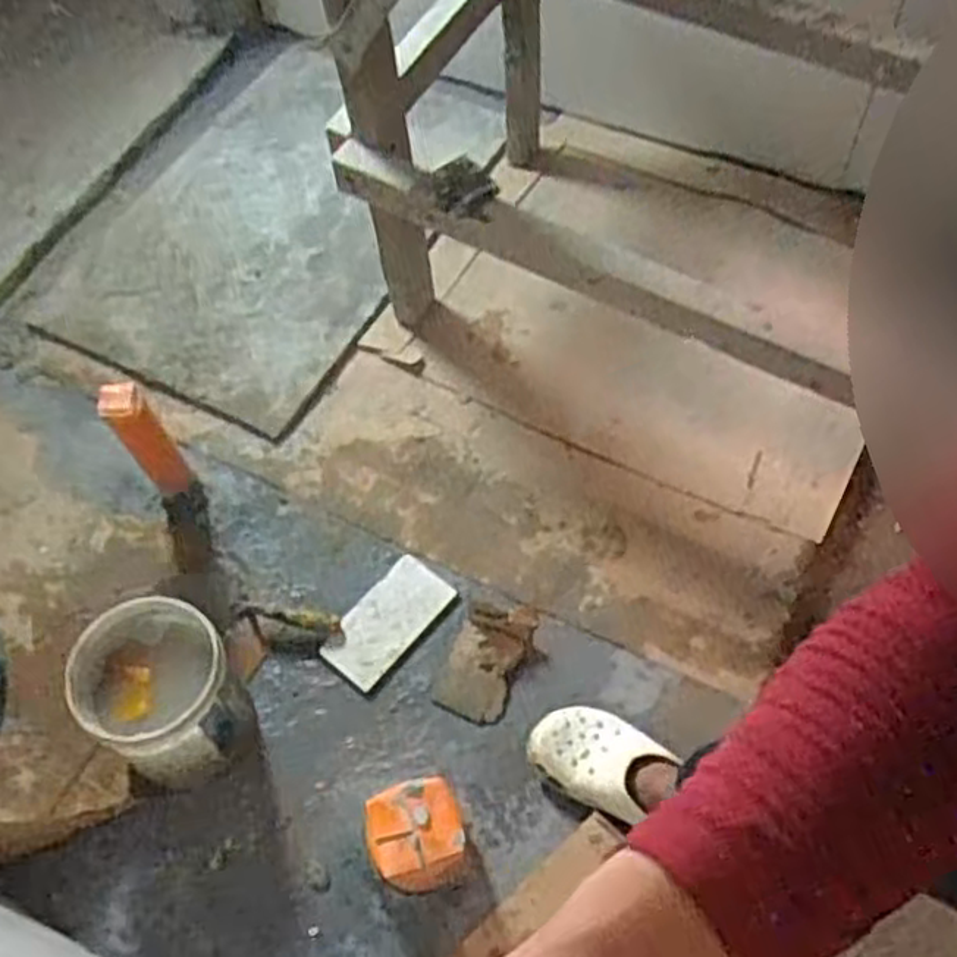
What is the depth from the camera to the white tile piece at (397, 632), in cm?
137.5
